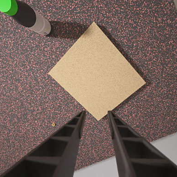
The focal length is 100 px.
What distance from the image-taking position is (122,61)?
27.2 centimetres

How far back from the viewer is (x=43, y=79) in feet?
1.121

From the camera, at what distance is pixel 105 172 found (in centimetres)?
53.8

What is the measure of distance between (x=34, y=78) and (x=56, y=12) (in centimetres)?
21.4

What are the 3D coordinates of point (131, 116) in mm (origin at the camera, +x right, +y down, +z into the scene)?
(157, 104, 341)

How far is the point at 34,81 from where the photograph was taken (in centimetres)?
34.7

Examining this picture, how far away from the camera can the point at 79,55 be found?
0.925 feet

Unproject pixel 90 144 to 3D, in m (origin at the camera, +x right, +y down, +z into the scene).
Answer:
(0.008, 0.228, 0.394)

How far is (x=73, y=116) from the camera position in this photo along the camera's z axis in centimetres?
36.8

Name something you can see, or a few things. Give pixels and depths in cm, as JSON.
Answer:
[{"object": "box", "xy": [96, 73], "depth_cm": 29.0}, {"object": "bottle", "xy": [25, 16], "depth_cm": 19.6}]

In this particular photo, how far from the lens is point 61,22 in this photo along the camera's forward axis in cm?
28.6

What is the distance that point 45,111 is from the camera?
375 millimetres

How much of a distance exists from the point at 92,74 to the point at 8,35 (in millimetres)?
292
